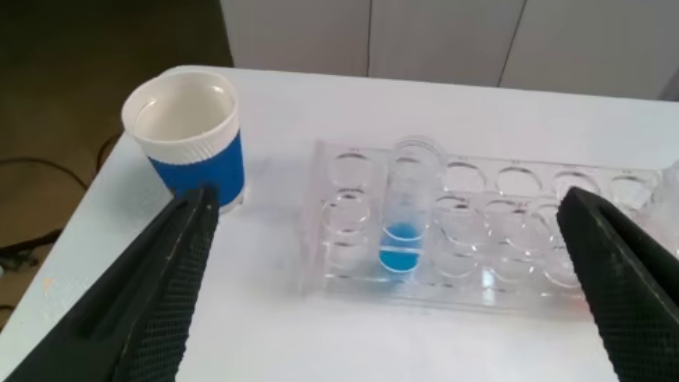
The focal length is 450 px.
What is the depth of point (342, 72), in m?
1.35
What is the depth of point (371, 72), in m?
1.40
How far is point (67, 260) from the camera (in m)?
0.34
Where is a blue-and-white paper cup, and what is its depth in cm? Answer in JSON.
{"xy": [182, 107], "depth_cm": 32.9}
